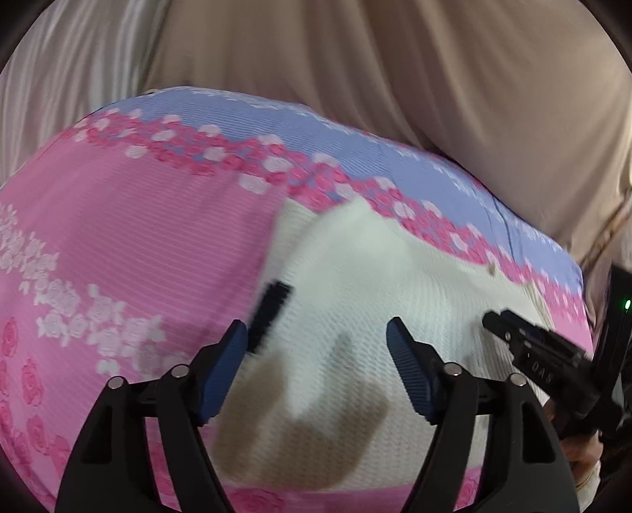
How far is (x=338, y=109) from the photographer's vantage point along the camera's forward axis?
527 mm

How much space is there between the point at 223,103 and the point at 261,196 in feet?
0.91

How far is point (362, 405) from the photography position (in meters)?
0.12

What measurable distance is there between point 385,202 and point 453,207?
0.562 ft

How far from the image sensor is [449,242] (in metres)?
0.33

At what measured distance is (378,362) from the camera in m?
0.14

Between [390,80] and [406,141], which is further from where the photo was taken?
[406,141]

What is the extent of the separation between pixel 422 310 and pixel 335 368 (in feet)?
0.32

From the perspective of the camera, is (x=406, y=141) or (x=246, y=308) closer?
(x=246, y=308)

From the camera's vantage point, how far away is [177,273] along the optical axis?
0.584 ft

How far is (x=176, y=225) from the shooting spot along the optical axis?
0.676 ft

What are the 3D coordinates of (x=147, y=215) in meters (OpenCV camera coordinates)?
(-0.169, -0.041, 0.202)

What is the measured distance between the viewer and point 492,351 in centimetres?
17.5

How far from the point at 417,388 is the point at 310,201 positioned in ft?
0.80

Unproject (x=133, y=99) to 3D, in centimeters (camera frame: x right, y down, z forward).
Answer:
(-41.0, -35.5, 34.8)

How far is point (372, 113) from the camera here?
0.51m

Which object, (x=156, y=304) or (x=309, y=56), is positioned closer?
(x=156, y=304)

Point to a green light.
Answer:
(627, 304)
